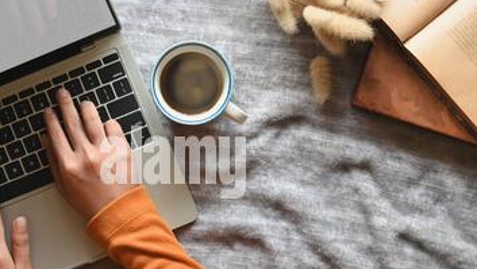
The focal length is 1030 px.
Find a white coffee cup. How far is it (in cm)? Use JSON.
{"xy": [216, 102], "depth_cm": 107.1}
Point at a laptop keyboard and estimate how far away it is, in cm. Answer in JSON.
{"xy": [2, 142], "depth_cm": 107.3}
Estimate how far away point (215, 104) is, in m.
1.068
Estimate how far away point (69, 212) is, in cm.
108.1
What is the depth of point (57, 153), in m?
1.065
